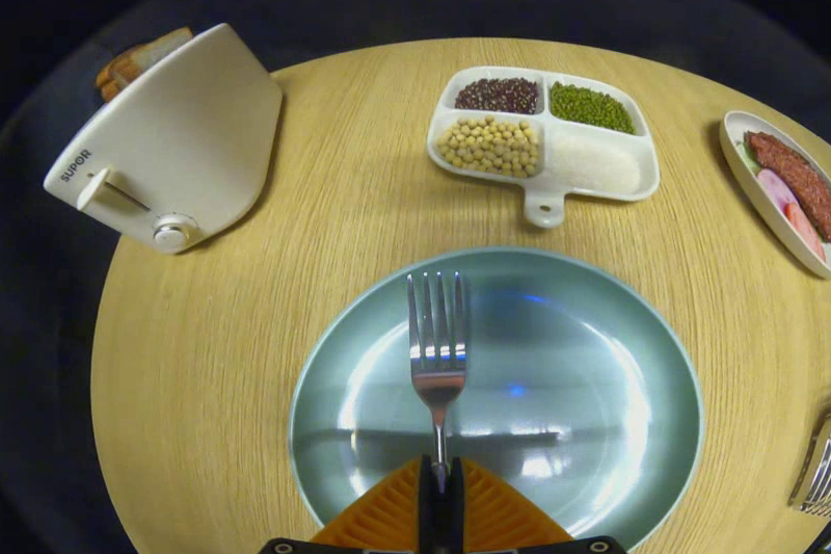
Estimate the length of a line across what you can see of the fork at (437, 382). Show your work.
Actual size ≈ 2.5 cm
Opposite edges: (412, 383), (464, 381)
Size in the image = sqrt((464 - 412)^2 + (383 - 381)^2) = 52 px
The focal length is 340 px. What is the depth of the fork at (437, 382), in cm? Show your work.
Depth = focal length * actual size / size in the image = 340 * 2.5 / 52 = 16.3 cm
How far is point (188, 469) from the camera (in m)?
0.193
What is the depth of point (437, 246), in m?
0.204
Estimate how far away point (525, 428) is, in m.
0.168
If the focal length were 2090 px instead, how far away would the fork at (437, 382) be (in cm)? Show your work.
Depth = focal length * actual size / size in the image = 2090 * 2.5 / 52 = 100.5 cm
